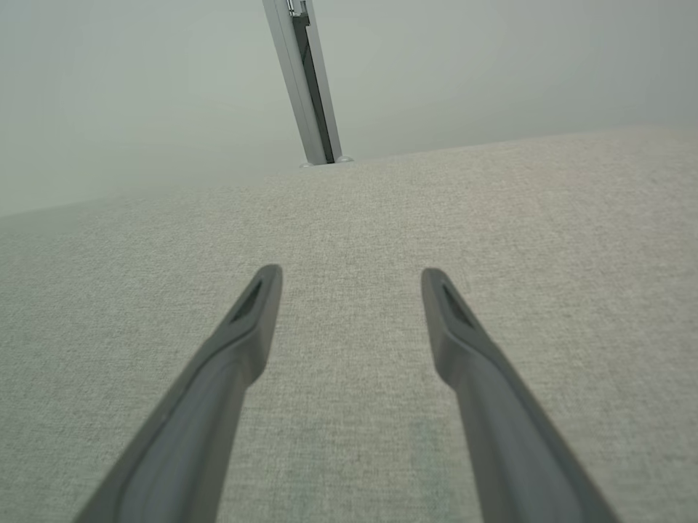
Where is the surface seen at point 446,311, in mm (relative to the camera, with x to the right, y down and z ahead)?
(24, 12, 88)

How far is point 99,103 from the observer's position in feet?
2.12

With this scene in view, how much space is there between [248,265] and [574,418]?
0.21m

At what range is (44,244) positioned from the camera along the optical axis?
1.175 feet

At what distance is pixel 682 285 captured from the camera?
0.18m

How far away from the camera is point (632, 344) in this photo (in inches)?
6.17

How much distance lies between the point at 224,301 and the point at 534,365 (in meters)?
0.18

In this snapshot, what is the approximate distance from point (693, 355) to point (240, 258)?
0.26 m

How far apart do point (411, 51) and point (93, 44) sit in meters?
0.53

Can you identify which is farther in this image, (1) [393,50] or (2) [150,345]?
(1) [393,50]

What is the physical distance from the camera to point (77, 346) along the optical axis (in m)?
0.22

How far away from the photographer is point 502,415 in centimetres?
6.4

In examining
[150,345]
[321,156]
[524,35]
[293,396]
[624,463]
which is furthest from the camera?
[321,156]

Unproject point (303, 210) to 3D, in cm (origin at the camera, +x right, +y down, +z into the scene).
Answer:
(-3.8, -4.3, 30.1)

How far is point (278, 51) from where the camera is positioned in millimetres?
573

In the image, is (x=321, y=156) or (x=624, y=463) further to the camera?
(x=321, y=156)

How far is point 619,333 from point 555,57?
565 mm

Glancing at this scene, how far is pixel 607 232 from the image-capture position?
21.4 cm

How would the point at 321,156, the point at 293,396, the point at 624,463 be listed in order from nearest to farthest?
the point at 624,463, the point at 293,396, the point at 321,156

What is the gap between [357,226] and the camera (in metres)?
0.26

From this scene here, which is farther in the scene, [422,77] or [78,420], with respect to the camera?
[422,77]

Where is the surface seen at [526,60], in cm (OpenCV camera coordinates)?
(28.4, -32.2, 55.7)

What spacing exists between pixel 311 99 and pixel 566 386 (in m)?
0.61
